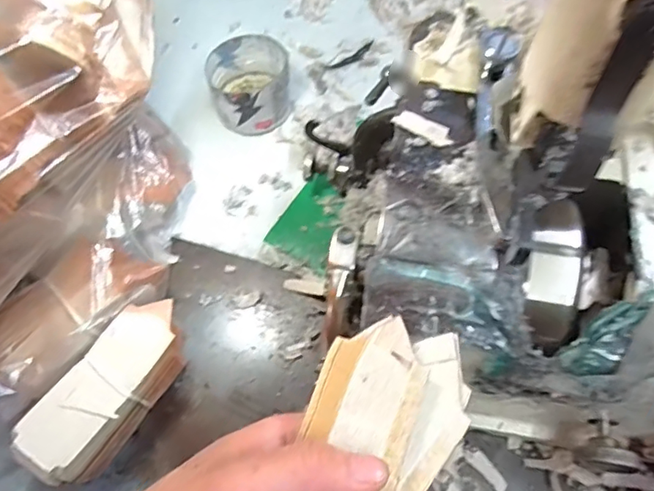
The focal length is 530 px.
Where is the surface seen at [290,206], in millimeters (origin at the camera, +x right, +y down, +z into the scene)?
(-30, -33, 444)

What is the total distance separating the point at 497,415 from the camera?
342 millimetres

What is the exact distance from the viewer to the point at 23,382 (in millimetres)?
329

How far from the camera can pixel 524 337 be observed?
0.847ft

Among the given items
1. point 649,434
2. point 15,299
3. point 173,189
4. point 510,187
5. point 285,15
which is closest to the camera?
point 510,187

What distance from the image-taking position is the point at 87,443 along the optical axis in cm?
30.5

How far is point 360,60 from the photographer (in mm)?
510

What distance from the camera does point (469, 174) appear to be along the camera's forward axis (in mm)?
287

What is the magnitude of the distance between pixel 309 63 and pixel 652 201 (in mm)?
336

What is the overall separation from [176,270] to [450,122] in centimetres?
23.6

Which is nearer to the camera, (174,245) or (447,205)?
(447,205)

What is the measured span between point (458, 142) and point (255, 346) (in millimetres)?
204

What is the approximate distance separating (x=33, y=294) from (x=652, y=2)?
14.84 inches

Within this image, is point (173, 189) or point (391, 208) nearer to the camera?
point (391, 208)

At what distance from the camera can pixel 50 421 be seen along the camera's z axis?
1.003 feet

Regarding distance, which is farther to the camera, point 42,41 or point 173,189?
point 173,189

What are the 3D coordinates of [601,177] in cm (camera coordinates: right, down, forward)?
(15.1, -3.7, 28.9)

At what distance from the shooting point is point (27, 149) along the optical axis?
291 millimetres

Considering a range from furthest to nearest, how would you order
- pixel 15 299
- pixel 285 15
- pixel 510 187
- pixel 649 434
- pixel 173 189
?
pixel 285 15 > pixel 173 189 > pixel 15 299 > pixel 649 434 > pixel 510 187

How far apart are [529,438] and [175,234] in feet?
0.991

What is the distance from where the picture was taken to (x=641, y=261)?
0.859ft

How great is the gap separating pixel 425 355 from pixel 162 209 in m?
0.245

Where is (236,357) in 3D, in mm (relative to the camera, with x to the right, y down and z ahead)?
(-65, 81, 385)
